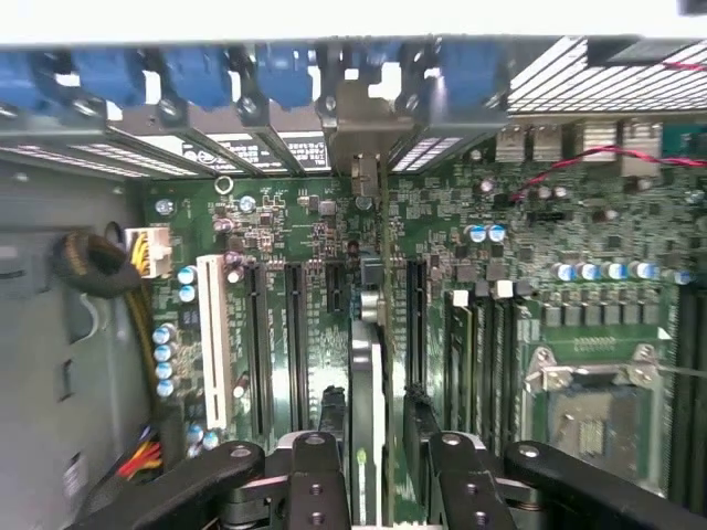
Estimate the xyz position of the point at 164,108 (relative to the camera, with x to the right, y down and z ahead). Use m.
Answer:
(-0.047, -0.040, 0.107)

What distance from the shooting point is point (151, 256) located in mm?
198

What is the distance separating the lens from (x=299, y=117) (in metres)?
0.11

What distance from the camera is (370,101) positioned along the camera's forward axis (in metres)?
0.11

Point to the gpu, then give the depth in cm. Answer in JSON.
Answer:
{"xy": [368, 366], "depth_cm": 14.9}

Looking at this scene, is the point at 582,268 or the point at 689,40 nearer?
the point at 689,40

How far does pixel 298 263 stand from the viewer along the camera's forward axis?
219 mm

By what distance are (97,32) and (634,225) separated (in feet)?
0.80

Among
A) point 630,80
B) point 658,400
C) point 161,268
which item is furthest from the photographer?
point 658,400

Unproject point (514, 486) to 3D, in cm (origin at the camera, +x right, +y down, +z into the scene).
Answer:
(3.4, 4.6, 9.2)

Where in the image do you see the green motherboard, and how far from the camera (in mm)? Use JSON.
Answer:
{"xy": [276, 232], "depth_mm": 220}

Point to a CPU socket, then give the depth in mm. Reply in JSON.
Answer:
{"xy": [591, 409], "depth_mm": 231}

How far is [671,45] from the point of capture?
0.248 feet

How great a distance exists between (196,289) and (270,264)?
0.126ft

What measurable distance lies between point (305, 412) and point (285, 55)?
181 millimetres

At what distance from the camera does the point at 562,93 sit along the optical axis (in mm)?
154

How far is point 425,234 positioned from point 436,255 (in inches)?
0.48

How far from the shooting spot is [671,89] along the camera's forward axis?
15.0 cm

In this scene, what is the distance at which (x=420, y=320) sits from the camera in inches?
8.71

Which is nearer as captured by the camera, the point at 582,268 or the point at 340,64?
the point at 340,64
